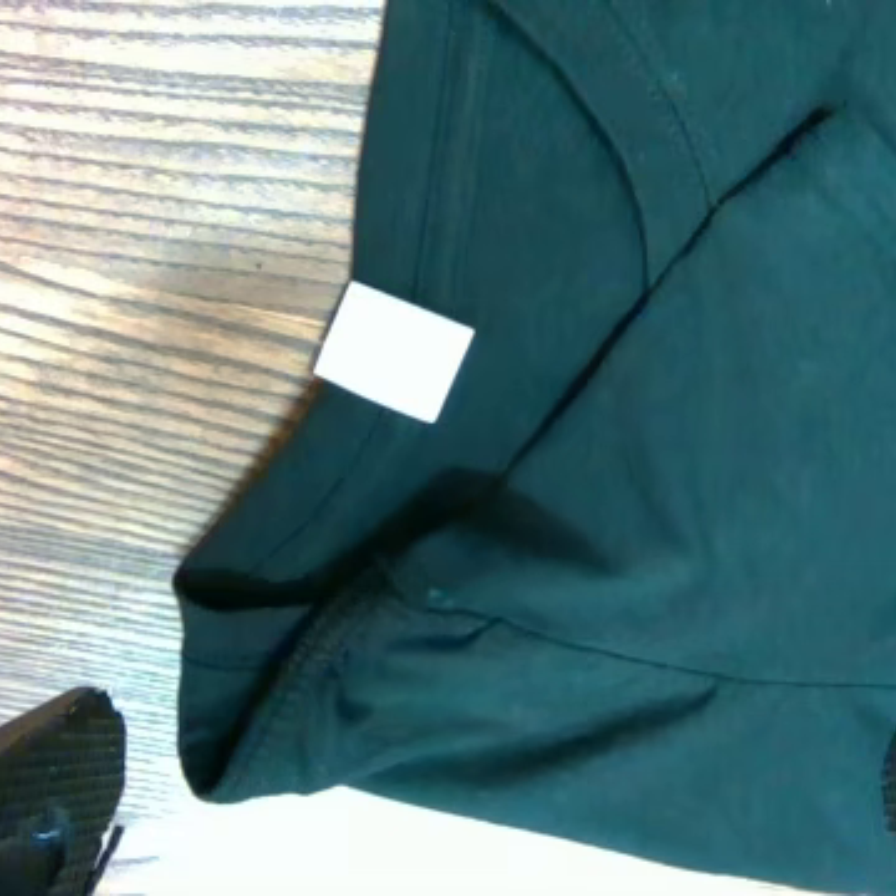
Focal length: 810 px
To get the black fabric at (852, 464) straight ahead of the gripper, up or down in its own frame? Down
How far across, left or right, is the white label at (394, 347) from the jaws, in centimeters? Left by 3.1 cm
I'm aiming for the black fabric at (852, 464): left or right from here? Right
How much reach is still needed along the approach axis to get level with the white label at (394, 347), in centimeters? Approximately 13.5 cm
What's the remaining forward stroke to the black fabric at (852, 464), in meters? Approximately 0.141 m
